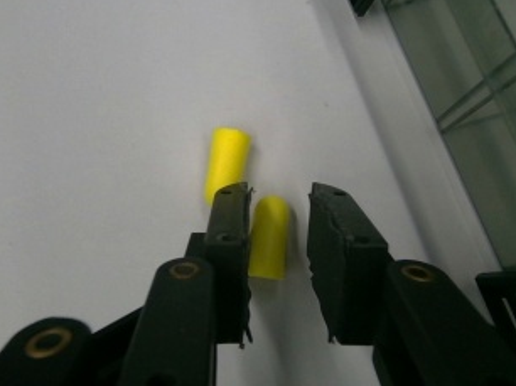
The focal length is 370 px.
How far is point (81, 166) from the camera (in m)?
0.123
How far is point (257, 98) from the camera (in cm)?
12.5
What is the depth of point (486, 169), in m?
0.100
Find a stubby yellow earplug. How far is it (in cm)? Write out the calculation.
Location: (226, 159)
Endpoints: (209, 163), (243, 170)
Size in pixels = sqrt((243 - 209)**2 + (170 - 163)**2) = 35 px
Real size ~ 1.1 cm
Depth = focal length * real size / size in pixels = 370 * 1.1 / 35 = 11.6 cm
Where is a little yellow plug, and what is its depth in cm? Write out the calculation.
Location: (270, 216)
Endpoints: (266, 277), (272, 196)
Size in pixels = sqrt((272 - 266)**2 + (277 - 196)**2) = 81 px
Real size ~ 2.1 cm
Depth = focal length * real size / size in pixels = 370 * 2.1 / 81 = 9.6 cm
